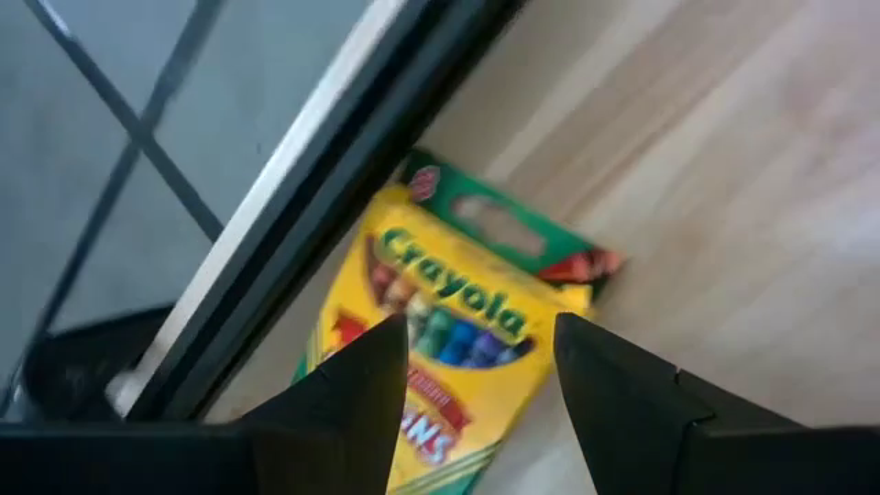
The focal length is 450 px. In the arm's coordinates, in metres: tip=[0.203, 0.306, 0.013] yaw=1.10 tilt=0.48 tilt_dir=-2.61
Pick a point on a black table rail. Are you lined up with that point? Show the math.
Black table rail: at (345, 165)
Spot straight below the gripper: (503, 315)
Gap right in the picture ≈ -0.044 m
Gap up in the picture ≈ 0.043 m
Picture right, in the arm's axes = (cos(yaw), sin(yaw)) = (cos(1.10), sin(1.10)) = (0.454, 0.891)
Picture up, in the arm's axes = (-sin(yaw), cos(yaw)) = (-0.891, 0.454)
Move = gap right × picture right + gap up × picture up = -0.044 × (0.454, 0.891) + 0.043 × (-0.891, 0.454) = (-0.058, -0.020) m
Goal = tip + move = (0.203, 0.306) + (-0.058, -0.020) = (0.145, 0.286) m
Distance to move = √((-0.058)² + (-0.020)²) = 0.061 m
Lined up (within 0.02 m)? 0.061 ≥ 0.02, so no
